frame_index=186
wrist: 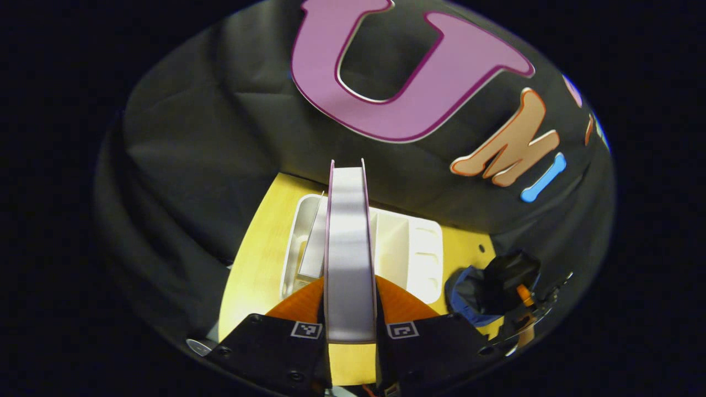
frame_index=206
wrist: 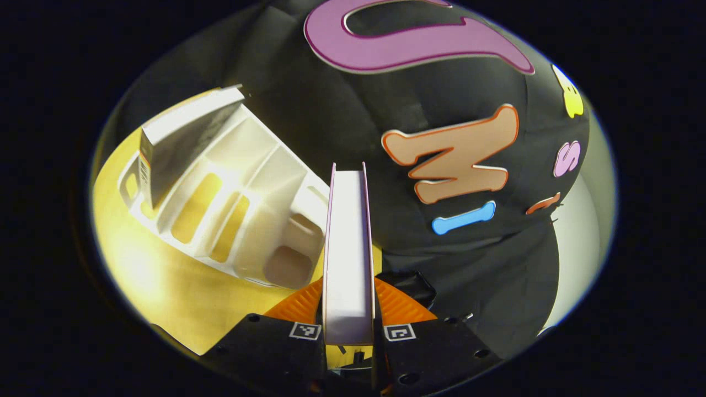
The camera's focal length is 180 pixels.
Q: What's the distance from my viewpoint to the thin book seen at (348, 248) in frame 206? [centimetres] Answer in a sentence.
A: The distance between the lens and the thin book seen at (348, 248) in frame 206 is 10.6 cm.
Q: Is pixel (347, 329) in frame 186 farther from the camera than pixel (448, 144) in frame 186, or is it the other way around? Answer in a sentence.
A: Of the two, pixel (347, 329) in frame 186 and pixel (448, 144) in frame 186, the farther is pixel (448, 144) in frame 186.
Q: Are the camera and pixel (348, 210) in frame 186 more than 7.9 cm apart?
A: Yes.
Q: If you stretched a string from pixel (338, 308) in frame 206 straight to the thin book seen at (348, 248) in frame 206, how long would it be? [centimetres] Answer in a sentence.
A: The thin book seen at (348, 248) in frame 206 lies at a distance from pixel (338, 308) in frame 206 of about 4.3 cm.
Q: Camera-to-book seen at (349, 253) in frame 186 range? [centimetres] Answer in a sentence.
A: Along the camera's viewing axis, the book seen at (349, 253) in frame 186 is 10.9 cm out.
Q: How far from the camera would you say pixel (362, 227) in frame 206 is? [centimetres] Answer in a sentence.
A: The range from the camera to pixel (362, 227) in frame 206 is 11.5 cm.
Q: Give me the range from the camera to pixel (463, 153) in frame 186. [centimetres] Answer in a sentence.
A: Pixel (463, 153) in frame 186 lies at roughly 21.8 cm from the camera.
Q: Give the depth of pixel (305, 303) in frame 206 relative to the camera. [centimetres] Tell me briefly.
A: Pixel (305, 303) in frame 206 is at a depth of 8.1 cm.
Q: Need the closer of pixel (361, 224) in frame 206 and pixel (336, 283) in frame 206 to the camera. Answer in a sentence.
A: Between pixel (361, 224) in frame 206 and pixel (336, 283) in frame 206, the one closer to the camera is pixel (336, 283) in frame 206.
